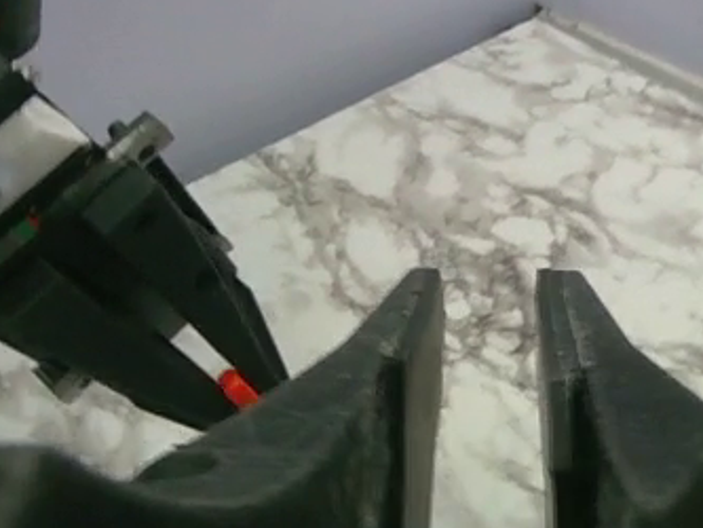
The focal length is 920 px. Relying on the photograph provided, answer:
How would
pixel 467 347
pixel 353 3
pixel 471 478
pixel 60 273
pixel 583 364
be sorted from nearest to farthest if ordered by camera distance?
pixel 583 364 → pixel 60 273 → pixel 471 478 → pixel 467 347 → pixel 353 3

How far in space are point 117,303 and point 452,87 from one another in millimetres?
684

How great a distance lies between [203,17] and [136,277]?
598 mm

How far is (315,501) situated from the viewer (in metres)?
0.07

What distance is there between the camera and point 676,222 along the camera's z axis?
732 mm

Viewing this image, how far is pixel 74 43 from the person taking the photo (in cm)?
79.8

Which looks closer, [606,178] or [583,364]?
[583,364]

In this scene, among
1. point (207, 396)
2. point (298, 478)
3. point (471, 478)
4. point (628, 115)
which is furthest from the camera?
point (628, 115)

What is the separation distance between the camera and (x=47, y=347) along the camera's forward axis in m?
0.28

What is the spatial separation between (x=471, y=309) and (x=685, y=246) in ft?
0.60

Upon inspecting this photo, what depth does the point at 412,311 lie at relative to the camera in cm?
12.3

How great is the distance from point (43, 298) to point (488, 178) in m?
0.58

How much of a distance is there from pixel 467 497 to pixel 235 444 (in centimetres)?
53.3

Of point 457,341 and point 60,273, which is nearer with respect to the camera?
point 60,273

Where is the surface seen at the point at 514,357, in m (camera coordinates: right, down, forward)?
(0.119, 0.068, 0.666)

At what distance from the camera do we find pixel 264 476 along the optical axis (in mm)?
72

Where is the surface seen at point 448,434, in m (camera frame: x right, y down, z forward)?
(0.067, 0.114, 0.630)

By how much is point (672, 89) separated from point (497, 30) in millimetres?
253

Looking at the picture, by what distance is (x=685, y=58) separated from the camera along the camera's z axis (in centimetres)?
87.5

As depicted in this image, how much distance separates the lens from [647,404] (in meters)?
0.09

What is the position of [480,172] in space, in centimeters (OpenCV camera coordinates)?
(11.8, -8.3, 82.4)

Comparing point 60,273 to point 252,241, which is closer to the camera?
point 60,273

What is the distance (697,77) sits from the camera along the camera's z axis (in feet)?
2.85
